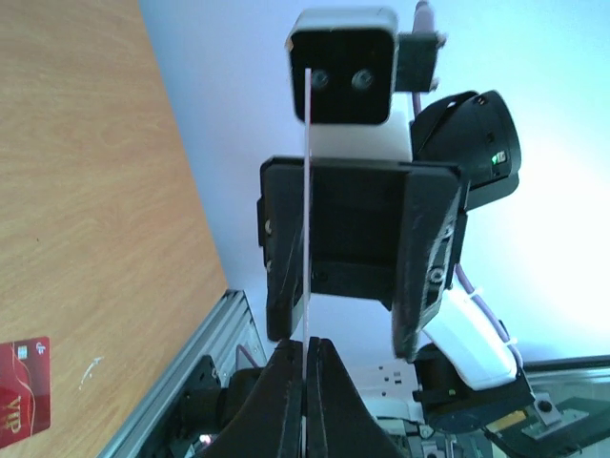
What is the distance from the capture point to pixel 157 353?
0.525 meters

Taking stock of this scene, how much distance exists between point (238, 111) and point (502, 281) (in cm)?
60.4

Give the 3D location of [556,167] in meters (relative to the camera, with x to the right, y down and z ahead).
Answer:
(0.437, -0.101, 0.636)

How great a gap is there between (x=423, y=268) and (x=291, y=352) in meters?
0.060

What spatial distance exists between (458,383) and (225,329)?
441 mm

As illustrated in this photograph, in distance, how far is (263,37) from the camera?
2.179 ft

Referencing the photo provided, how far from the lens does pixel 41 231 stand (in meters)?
0.384

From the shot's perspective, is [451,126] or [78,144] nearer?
[451,126]

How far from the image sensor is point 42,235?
384mm

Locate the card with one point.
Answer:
[308,229]

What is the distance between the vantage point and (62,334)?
0.386 metres

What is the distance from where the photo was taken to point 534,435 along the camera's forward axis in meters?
0.525

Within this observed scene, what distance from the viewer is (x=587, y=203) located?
649 mm

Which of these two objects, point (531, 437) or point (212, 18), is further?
point (212, 18)

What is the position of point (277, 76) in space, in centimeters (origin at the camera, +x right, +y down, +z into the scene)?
(-4.4, -27.3, 68.1)

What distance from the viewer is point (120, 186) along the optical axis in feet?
1.686

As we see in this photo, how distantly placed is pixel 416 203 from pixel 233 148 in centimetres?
63.4

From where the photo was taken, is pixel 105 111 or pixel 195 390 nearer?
pixel 105 111
